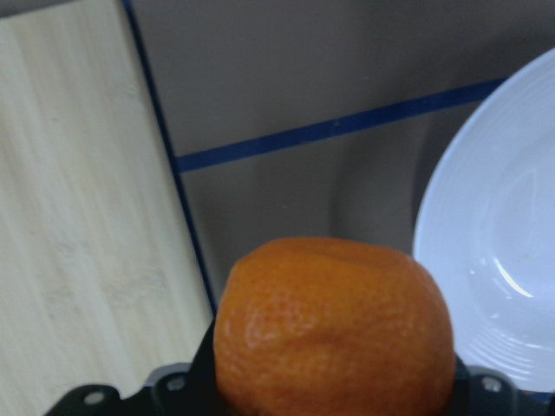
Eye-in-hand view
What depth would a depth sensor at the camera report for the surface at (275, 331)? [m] 0.111
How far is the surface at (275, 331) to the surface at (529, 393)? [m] 0.238
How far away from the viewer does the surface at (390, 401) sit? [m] 0.108
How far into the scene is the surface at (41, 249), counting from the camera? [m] 0.237
